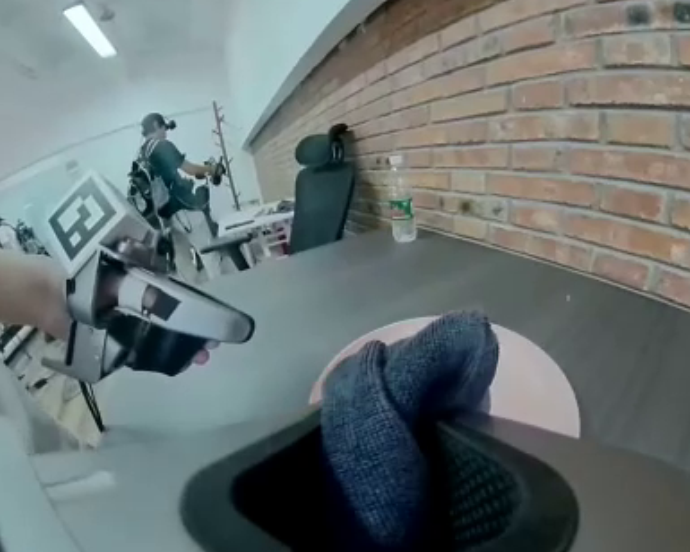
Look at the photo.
Estimate the depth separation of the point at (257, 275) relative to the point at (411, 459).
Answer: Depth difference is 0.633 m.
between the point at (237, 359) and the point at (423, 375) which is further from camera
Answer: It would be the point at (237, 359).
Need depth of the point at (475, 69) from the camera.
Answer: Approximately 0.450 m.
the point at (318, 327) vs the point at (310, 156), which is further away
Answer: The point at (310, 156), by depth.
